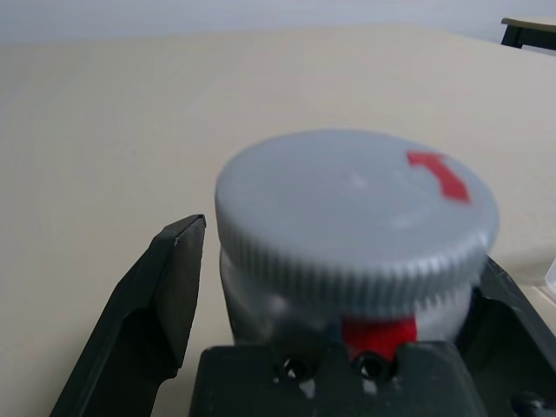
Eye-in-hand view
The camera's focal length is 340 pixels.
pixel (513, 294) depth (from camera): 8 cm
shallower of pixel (225, 359) and pixel (481, 353): pixel (225, 359)
camera depth of pixel (372, 321): 8 cm
pixel (67, 392) distance from viewpoint: 6 cm
